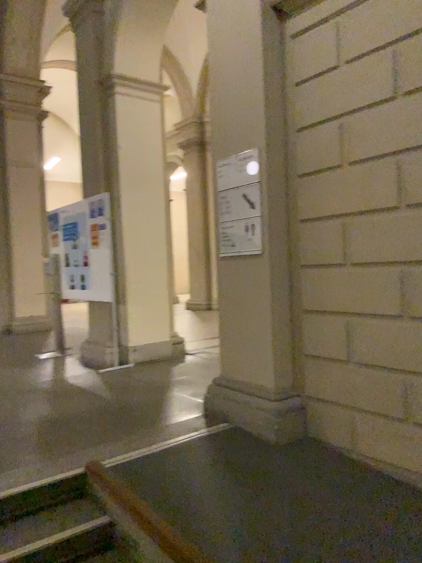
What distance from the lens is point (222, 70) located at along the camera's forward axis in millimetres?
3211

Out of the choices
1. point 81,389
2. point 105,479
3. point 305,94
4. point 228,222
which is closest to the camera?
point 105,479

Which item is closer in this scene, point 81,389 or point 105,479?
point 105,479

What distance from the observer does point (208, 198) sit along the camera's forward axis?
139 inches

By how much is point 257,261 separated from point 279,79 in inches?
46.9

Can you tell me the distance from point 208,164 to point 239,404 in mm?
1663

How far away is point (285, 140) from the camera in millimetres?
2994

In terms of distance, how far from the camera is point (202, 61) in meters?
3.29

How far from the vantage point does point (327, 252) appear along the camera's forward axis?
9.16 feet

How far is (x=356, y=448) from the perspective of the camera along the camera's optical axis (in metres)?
2.67

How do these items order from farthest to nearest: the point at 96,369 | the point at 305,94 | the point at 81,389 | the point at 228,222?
the point at 96,369 → the point at 81,389 → the point at 228,222 → the point at 305,94

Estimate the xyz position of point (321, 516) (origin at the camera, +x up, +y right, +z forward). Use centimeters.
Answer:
(-109, 50, 212)

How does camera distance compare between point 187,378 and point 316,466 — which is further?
point 187,378

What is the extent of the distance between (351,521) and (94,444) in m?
1.56

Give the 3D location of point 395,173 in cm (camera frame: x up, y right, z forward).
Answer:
(54, 98, 247)

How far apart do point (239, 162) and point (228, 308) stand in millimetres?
972

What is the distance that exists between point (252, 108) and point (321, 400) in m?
1.91

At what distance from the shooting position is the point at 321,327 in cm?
286

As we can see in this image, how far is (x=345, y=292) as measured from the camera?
2.71 meters

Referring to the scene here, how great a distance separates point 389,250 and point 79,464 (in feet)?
6.79

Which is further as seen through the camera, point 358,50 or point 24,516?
point 358,50

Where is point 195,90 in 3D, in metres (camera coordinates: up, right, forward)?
(1.30, -0.10, 3.28)

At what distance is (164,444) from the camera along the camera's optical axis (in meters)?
2.81
